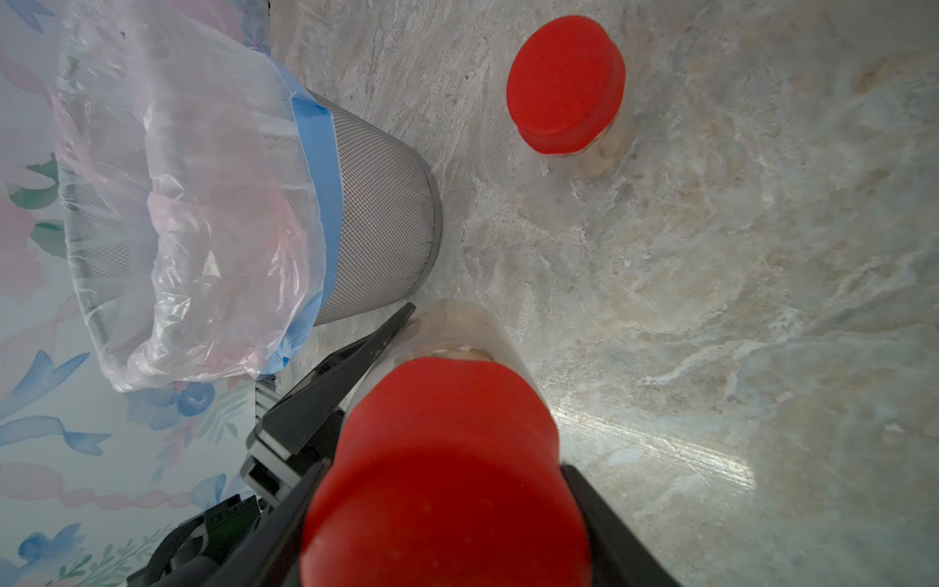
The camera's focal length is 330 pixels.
Measured sideways from the fingers, the position of the red lid at (569, 68) is 72 mm right.
Only counting the approach direction, the red lid at (569, 68) is forward of the fingertip plane by 175 mm.
To face the red lid at (569, 68) head-on, the arm should shift in its camera frame up.
